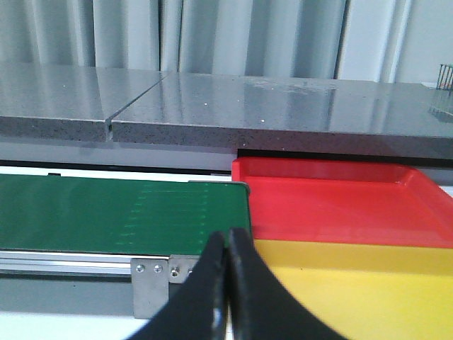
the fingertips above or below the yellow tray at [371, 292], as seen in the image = above
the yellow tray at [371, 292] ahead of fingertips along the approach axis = 0.200 m
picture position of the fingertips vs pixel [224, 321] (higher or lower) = higher
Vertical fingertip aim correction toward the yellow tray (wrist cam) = down
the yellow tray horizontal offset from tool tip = right 0.150 m
